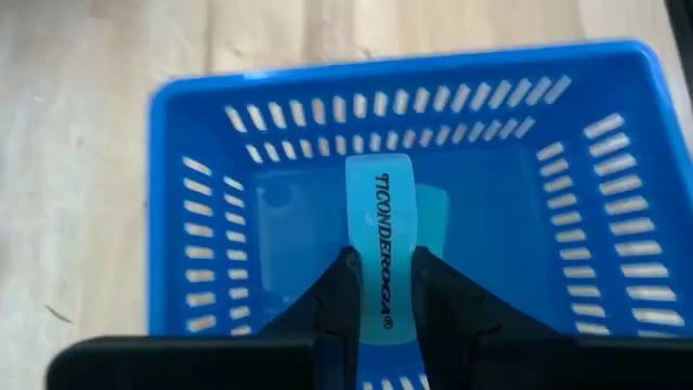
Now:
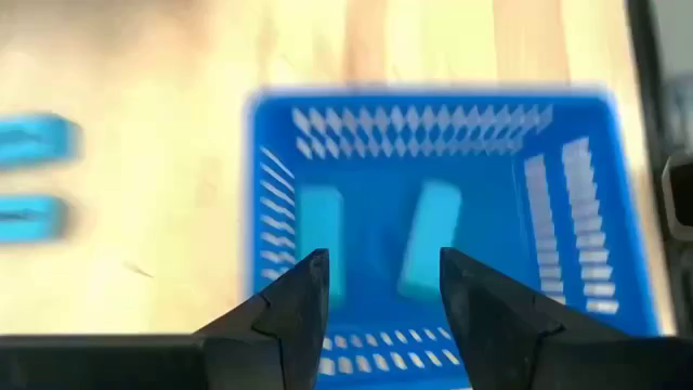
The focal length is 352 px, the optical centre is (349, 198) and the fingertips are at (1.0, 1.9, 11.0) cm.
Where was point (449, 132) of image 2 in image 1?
[433, 117]
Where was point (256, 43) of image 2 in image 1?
[203, 42]
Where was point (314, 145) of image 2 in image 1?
[262, 147]
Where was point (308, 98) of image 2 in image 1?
[233, 83]
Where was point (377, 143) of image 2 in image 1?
[342, 138]
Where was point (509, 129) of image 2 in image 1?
[511, 107]
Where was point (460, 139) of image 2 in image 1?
[449, 125]
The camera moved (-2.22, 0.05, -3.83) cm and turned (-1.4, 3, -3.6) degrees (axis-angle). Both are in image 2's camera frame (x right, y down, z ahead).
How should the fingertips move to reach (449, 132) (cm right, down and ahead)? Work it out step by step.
Match in image 1: (433, 117)
Lens distortion: small
With the camera's turn undone = (433, 117) rotated by (1.4, -3, 3.6) degrees = (419, 114)
Parallax in x = 419 - 449 = -30 px
Pixels from centre = 419 - 349 = 70 px
Depth = (focal length × move right - pixels from centre × move ahead) / parallax = (352 × (-2.22) - 70 × (-3.83)) / (-30) = (-781.44 - (-268.1)) / (-30) = -513.34 / (-30) = 17.1 cm
Right of the camera = (x - centre x) × depth / focal length = (449 - 349) × 17.1 / 352 = 4.9 cm
Down from the camera = (y - centre y) × depth / focal length = (132 - 198) × 17.1 / 352 = -3.2 cm
Offset = (right, down, depth) - fingertips = (4.9, -3.2, 17.1) - (1.0, 1.9, 11.0) = (3.9, -5.1, 6.1) cm
Between the fingers? no
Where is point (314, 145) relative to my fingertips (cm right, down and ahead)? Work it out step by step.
Match in image 1: (262, 147)
Lens distortion: small
With the camera's turn undone = (262, 147) rotated by (1.4, -3, 3.6) degrees = (246, 131)
Parallax in x = 246 - 314 = -68 px
Pixels from centre = 246 - 349 = -103 px
Depth = (focal length × move right - pixels from centre × move ahead) / parallax = (352 × (-2.22) - (-103) × (-3.83)) / (-68) = (-781.44 - 394.49) / (-68) = -1175.93 / (-68) = 17.3 cm
Right of the camera = (x - centre x) × depth / focal length = (314 - 349) × 17.3 / 352 = -1.7 cm
Down from the camera = (y - centre y) × depth / focal length = (145 - 198) × 17.3 / 352 = -2.6 cm
Offset = (right, down, depth) - fingertips = (-1.7, -2.6, 17.3) - (1.0, 1.9, 11.0) = (-2.7, -4.5, 6.3) cm
Between the fingers? no
